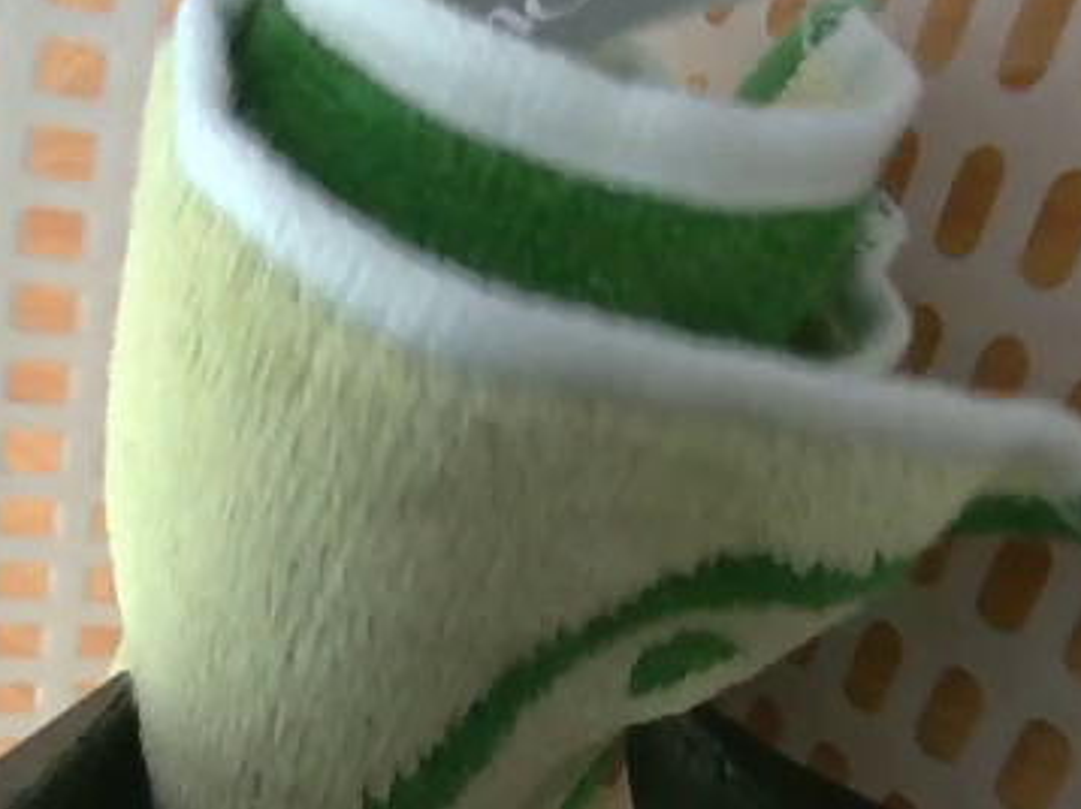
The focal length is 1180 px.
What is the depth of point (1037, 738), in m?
0.117
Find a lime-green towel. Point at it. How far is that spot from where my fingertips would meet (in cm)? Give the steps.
Where the fingertips would meet: pixel (398, 698), depth: about 14.9 cm
Lime-green towel: pixel (517, 430), depth: about 7.1 cm
Ahead = object depth - fingertip depth = 7.1 - 14.9 = -7.8 cm
Right of the fingertips: about 0.8 cm
Down from the fingertips: about -2.7 cm
Distance = sqrt(ahead^2 + right^2 + down^2) = sqrt((-7.8)^2 + 0.8^2 + (-2.7)^2) = 8.3 cm
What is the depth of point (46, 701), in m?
0.185
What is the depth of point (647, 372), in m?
0.070
